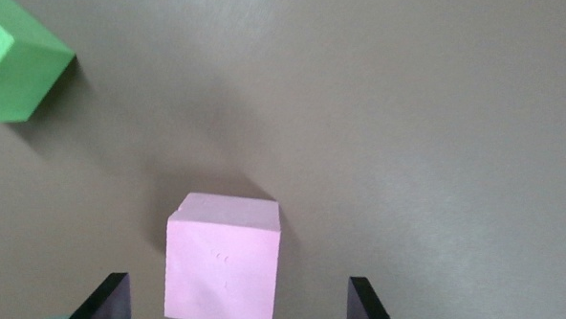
Suppose the picture is spun 180°: on which side of the green block @ (x=10, y=59) does the pink block @ (x=223, y=239) land, right or left?
Answer:
Left
Someone told to hand over the left one of the pink block @ (x=223, y=239) and the green block @ (x=10, y=59), as seen in this photo, gives the pink block @ (x=223, y=239). Was that wrong?
Answer:
Yes
If objects were handed over in order from the top of the image to the bottom, which of the pink block @ (x=223, y=239) or the green block @ (x=10, y=59) would be handed over last?
Answer:
The pink block
